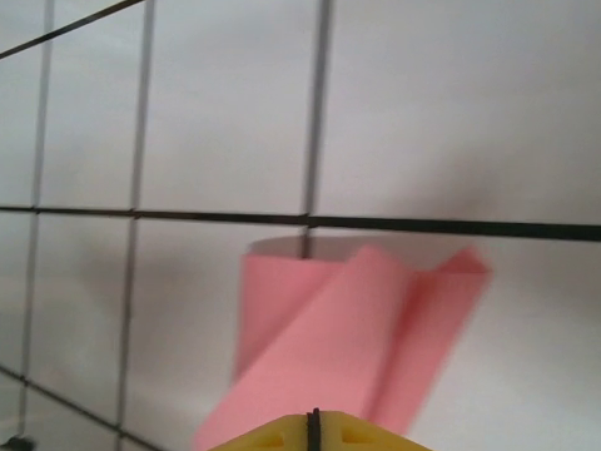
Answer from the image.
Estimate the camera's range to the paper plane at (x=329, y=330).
Around 15.4 centimeters.

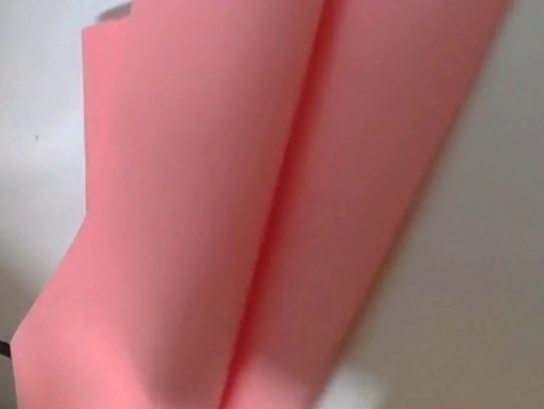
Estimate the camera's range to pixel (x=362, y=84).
Around 9.5 centimeters.

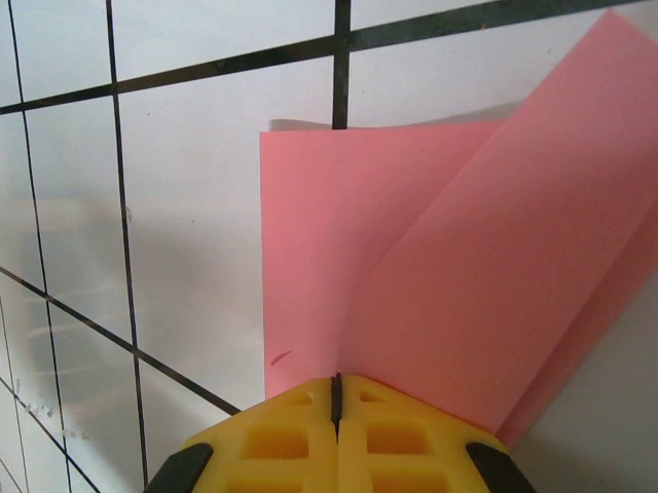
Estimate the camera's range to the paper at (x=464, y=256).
Around 7.2 centimeters.

